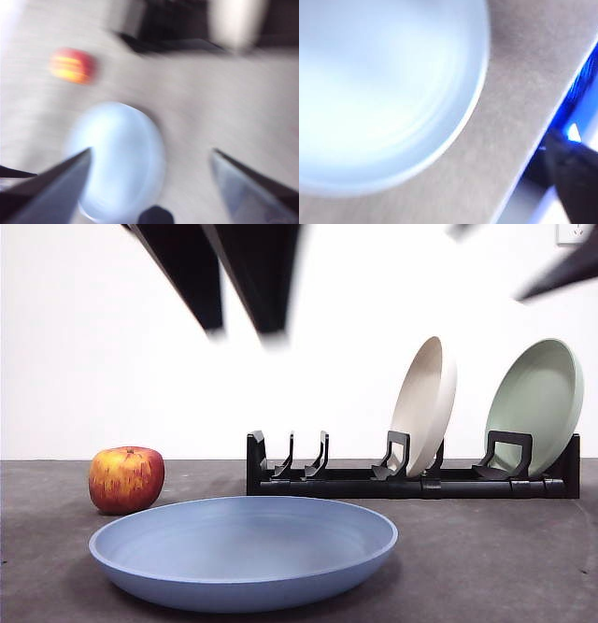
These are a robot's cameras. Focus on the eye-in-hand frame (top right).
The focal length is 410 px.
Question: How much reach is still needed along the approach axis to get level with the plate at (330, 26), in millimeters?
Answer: 148 mm

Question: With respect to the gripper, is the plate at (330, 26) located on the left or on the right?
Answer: left

